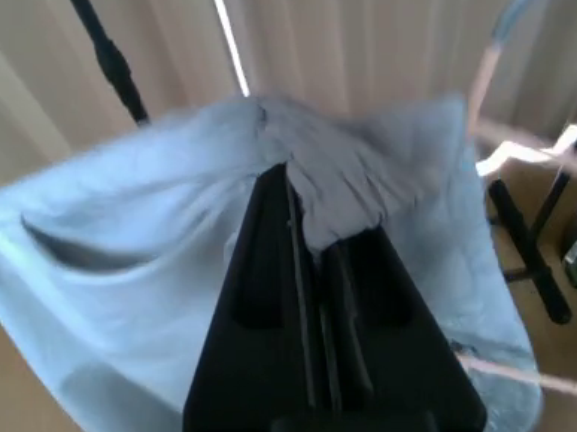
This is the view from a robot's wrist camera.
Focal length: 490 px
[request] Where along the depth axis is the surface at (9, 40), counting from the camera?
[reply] 84.6 centimetres
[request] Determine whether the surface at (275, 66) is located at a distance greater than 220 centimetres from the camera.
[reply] no
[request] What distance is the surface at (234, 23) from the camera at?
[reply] 89.8 centimetres
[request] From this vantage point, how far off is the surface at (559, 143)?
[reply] 138.5 centimetres
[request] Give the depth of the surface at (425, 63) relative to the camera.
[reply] 104.8 centimetres
